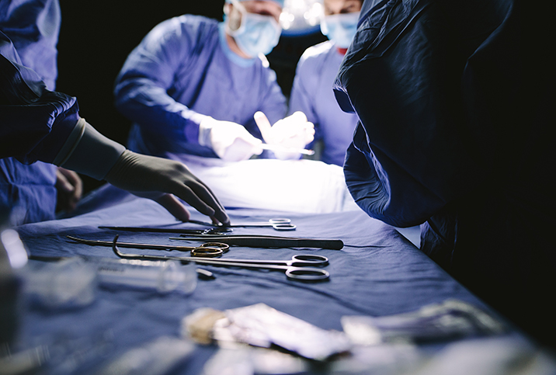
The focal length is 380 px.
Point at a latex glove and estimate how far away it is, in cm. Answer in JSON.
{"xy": [165, 185], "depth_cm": 57.7}
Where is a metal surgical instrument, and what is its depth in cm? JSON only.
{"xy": [287, 265], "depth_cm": 37.6}
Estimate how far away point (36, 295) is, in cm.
29.7
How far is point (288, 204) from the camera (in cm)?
72.8
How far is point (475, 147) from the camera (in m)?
0.37
